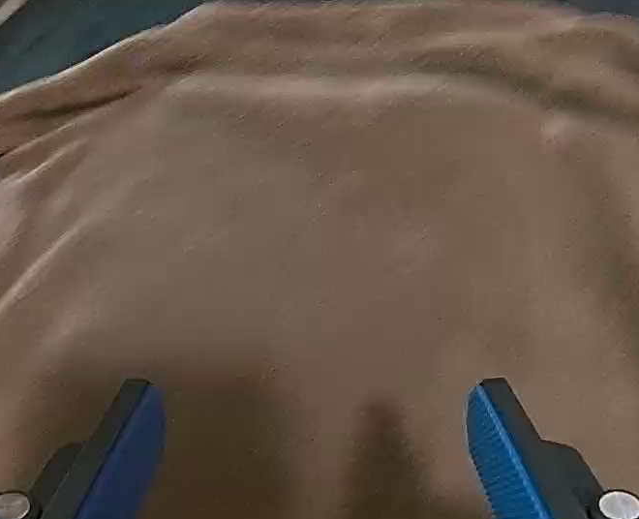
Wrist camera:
The estimated depth of the spot at [190, 317] from the camera is 21.8 cm.
A straight line from the spot at [301, 60] to the spot at [524, 438] would be 24.3 cm long.
Seen from the camera, the spot at [524, 438] lies at a depth of 9.3 cm.
The spot at [301, 60] and the spot at [479, 192] differ in depth, and the closer of them is the spot at [479, 192].
From the viewpoint of this photo, the spot at [603, 78] is 23.3 cm away.
The range from the camera to the spot at [357, 233] is 22.3 cm.
Looking through the camera, the spot at [635, 231] is about 19.5 cm away.
